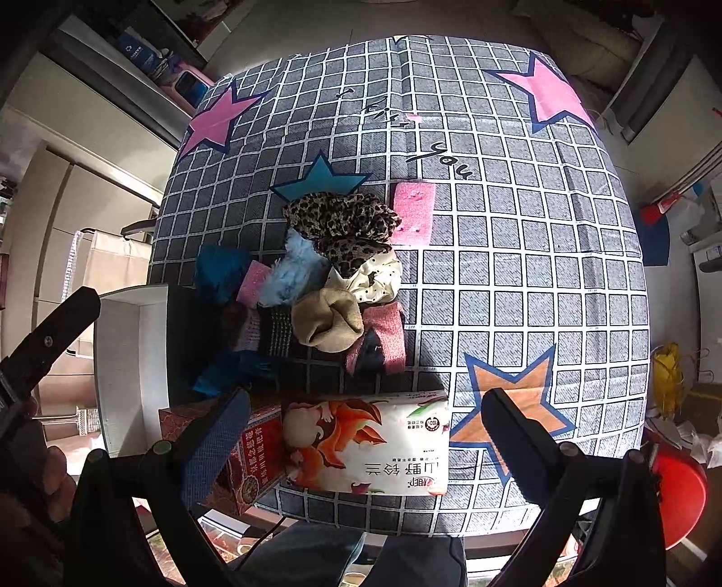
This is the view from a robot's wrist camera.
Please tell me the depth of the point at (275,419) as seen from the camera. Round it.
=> 9 inches
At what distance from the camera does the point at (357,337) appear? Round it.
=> 10 inches
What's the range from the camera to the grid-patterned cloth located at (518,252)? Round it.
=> 11 inches
